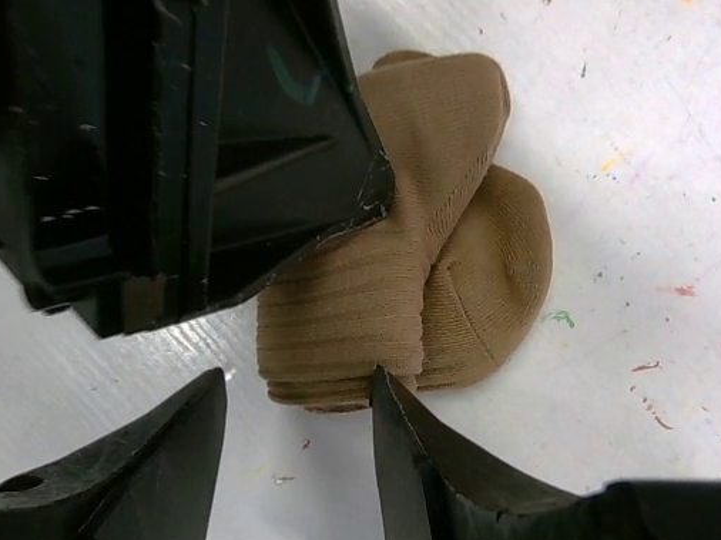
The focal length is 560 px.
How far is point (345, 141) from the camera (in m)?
0.126
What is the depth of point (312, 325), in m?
0.153
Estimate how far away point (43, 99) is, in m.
0.063
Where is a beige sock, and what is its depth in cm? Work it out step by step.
Location: (338, 318)
Opposite edges: (316, 408), (433, 59)
Size in the image = √((433 − 316)² + (408 − 59)²) = 368 px
True size ≈ 9.8 cm
Depth = focal length × true size ÷ size in the image = 560 × 9.8 ÷ 368 = 14.9 cm
